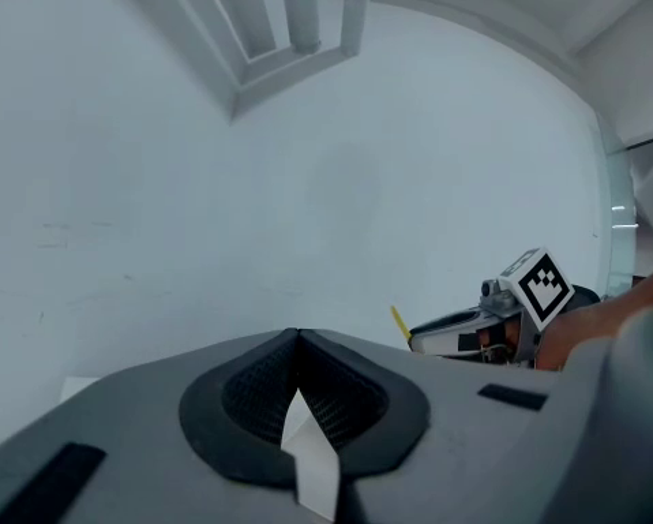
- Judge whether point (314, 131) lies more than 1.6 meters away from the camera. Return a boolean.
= False
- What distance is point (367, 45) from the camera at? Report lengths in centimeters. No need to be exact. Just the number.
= 67
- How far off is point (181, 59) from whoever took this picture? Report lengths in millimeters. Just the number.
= 325
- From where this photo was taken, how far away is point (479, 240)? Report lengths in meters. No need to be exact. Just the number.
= 0.79
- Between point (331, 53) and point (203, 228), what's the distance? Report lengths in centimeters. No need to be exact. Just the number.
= 100
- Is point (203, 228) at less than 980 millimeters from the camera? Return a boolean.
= True
